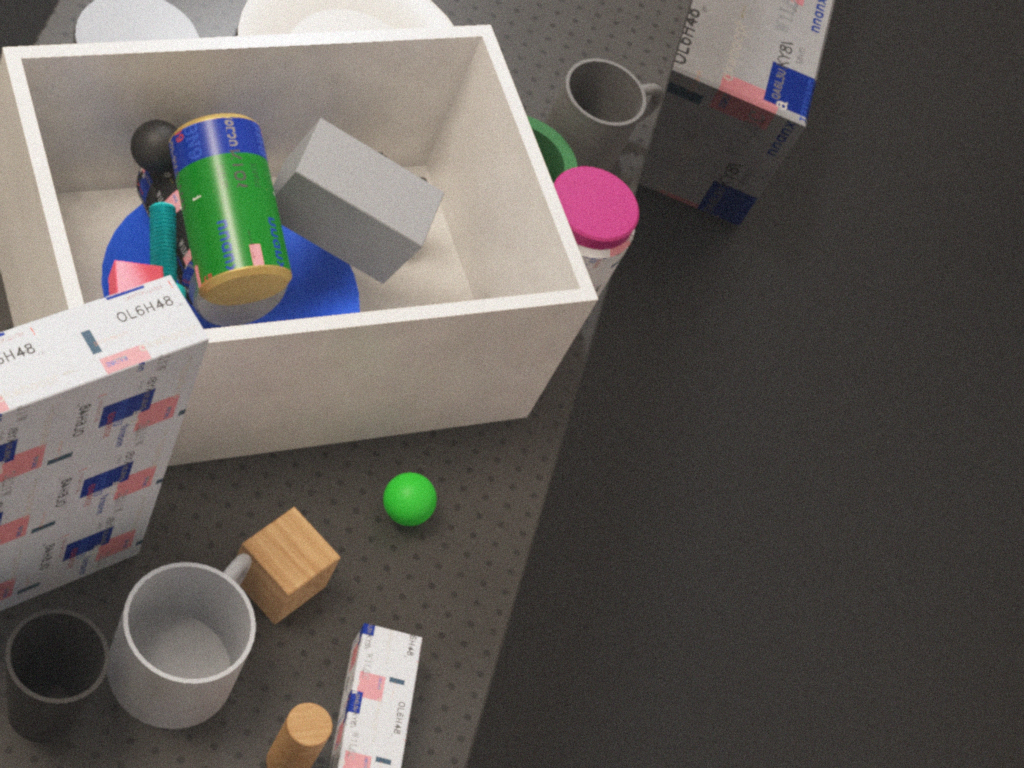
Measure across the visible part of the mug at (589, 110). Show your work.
Physical size ~ 7.0 cm
Edges: (558, 94), (631, 132)
Apparent size = sqrt((631 - 558)**2 + (132 - 94)**2) = 82 px
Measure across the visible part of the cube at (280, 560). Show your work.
Physical size ~ 6.3 cm
Edges: (256, 533), (312, 596)
Apparent size = sqrt((312 - 256)**2 + (596 - 533)**2) = 84 px
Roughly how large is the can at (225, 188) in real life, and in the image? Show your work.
Physical size ~ 13.3 cm
Edges: (210, 115), (249, 302)
Apparent size = sqrt((249 - 210)**2 + (302 - 115)**2) = 191 px
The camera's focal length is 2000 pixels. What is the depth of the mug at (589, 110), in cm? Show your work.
Depth = focal length * physical size / apparent size = 2000 * 7.0 / 82 = 170.7 cm
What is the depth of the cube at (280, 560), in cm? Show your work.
Depth = focal length * physical size / apparent size = 2000 * 6.3 / 84 = 150.0 cm
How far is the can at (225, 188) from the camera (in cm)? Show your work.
Depth = focal length * physical size / apparent size = 2000 * 13.3 / 191 = 139.3 cm
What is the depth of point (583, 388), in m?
2.419
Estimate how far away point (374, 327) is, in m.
1.394
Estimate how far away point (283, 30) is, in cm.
172.6
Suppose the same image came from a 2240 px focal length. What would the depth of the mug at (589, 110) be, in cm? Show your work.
Depth = focal length * physical size / apparent size = 2240 * 7.0 / 82 = 191.2 cm
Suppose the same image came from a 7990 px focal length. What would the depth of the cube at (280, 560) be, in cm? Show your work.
Depth = focal length * physical size / apparent size = 7990 * 6.3 / 84 = 599.2 cm
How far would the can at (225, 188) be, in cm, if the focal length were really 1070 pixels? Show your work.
Depth = focal length * physical size / apparent size = 1070 * 13.3 / 191 = 74.5 cm
